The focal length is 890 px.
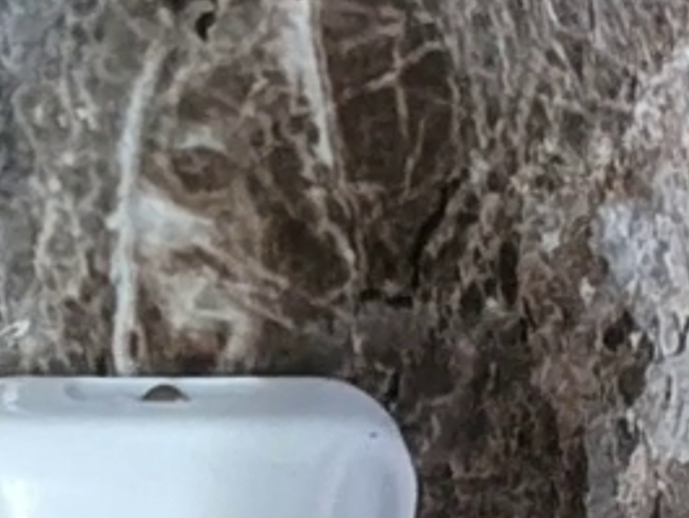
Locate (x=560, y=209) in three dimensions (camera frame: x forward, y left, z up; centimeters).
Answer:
(9.3, -2.3, 0.5)

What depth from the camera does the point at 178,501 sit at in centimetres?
7.5

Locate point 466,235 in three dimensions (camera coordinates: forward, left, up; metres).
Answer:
(0.092, -0.013, 0.002)

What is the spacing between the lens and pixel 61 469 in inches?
2.92

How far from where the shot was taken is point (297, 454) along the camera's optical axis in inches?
3.08

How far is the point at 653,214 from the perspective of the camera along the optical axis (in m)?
0.096

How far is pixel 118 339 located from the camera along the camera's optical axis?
8.8cm

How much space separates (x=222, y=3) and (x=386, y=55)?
1.7cm

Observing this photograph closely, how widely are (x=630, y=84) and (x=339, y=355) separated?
0.138 feet

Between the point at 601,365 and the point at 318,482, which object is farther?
the point at 601,365

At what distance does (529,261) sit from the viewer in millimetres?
94

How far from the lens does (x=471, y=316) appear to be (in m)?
0.095

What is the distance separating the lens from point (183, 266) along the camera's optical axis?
8.8 cm

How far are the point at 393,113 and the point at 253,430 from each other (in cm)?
3.3

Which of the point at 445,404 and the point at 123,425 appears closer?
the point at 123,425

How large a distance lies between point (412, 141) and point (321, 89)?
0.035 ft

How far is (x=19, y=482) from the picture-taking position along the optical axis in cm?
7.4

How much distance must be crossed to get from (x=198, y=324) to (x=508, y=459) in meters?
0.039

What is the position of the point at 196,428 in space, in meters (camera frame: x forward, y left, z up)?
(0.077, 0.013, -0.015)

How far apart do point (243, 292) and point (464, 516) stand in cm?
3.8

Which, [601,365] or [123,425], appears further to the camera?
[601,365]
